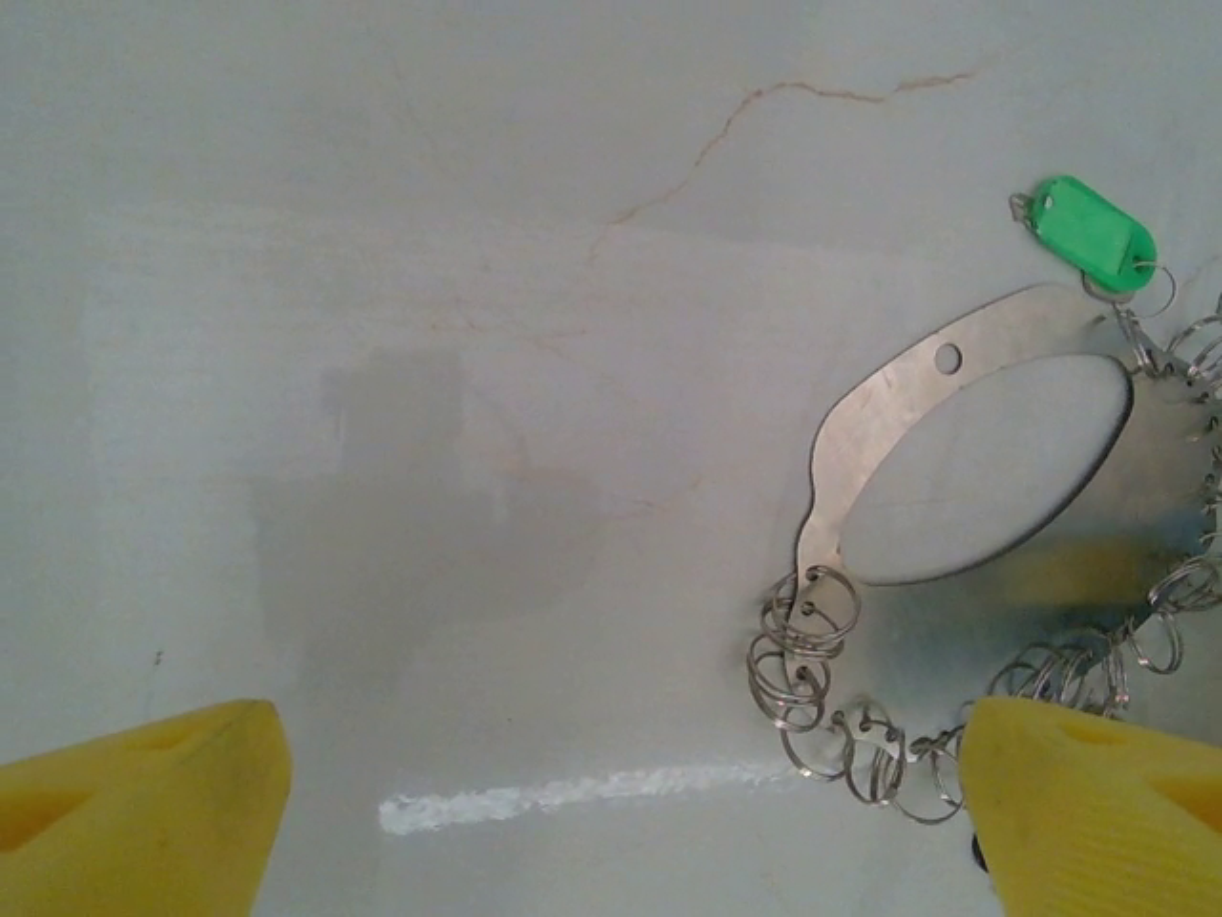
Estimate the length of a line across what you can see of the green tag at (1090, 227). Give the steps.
Real span ~ 2.4 cm
Edge pixels: (1061, 259), (1113, 205)
Span in pixels = sqrt((1113 - 1061)**2 + (259 - 205)**2) = 75 px
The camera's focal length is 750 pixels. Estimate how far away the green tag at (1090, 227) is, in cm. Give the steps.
Depth = focal length * real span / span in pixels = 750 * 2.4 / 75 = 24.0 cm
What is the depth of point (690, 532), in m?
0.20
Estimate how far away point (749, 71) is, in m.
0.20
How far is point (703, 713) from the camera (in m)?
0.21
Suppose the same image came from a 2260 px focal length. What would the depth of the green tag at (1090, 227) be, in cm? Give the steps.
Depth = focal length * real span / span in pixels = 2260 * 2.4 / 75 = 72.3 cm
